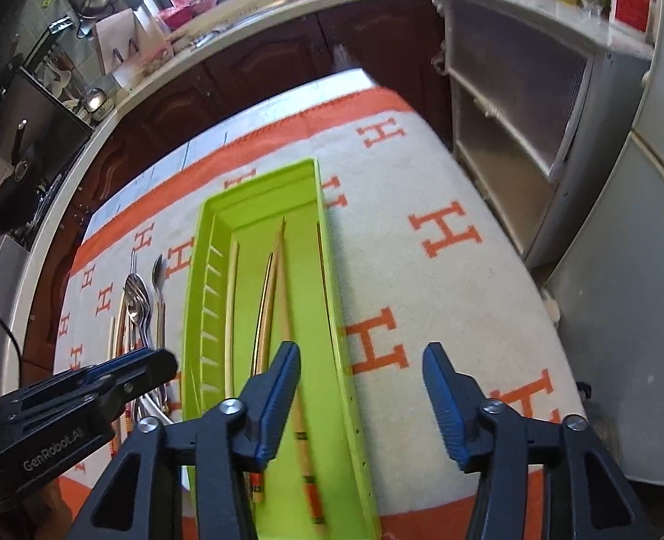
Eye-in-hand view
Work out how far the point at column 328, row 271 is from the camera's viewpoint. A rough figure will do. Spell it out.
One hundred seventy-eight millimetres

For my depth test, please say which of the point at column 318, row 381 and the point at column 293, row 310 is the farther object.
The point at column 293, row 310

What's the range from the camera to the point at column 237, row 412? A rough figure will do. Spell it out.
Seventy-six millimetres

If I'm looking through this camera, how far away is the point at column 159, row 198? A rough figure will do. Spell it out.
Three hundred ninety-seven millimetres

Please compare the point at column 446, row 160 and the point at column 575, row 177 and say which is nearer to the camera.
The point at column 446, row 160

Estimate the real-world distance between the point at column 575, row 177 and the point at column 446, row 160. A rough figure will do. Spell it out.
Three hundred sixty-three millimetres

